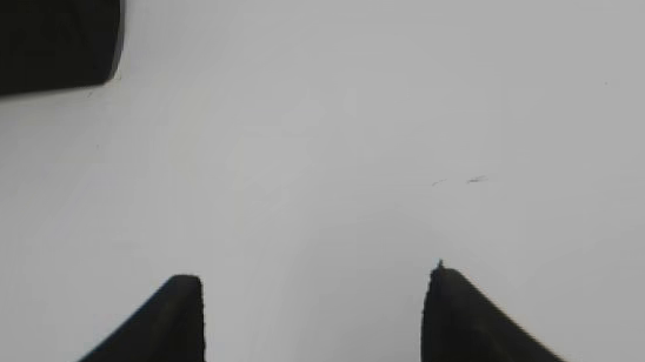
Input: What distance along the pointing axis separates the jaws from the bag at pixel (31, 14)?
Output: 30.1 cm
Input: Am I to the right of the bag at pixel (31, 14), meaning I should slide left? Reply YES or NO.
Output: YES
Input: How big a vertical shift, in the gripper's own frame, aims the gripper at the bag at pixel (31, 14)?
Output: 2.5 cm up
